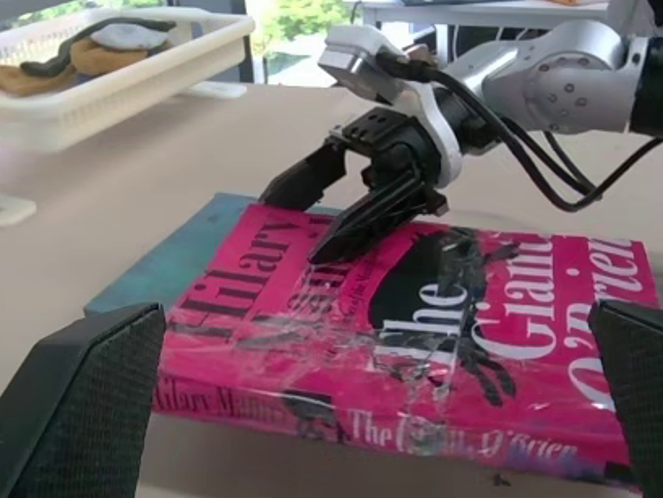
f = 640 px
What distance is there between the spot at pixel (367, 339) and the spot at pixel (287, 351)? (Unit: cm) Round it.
My estimate is 4cm.

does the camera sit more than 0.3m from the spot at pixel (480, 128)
yes

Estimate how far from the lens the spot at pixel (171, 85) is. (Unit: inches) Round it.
Estimated at 25in.

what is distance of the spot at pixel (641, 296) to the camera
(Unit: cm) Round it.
Close to 31cm.

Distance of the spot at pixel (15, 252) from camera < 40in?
yes

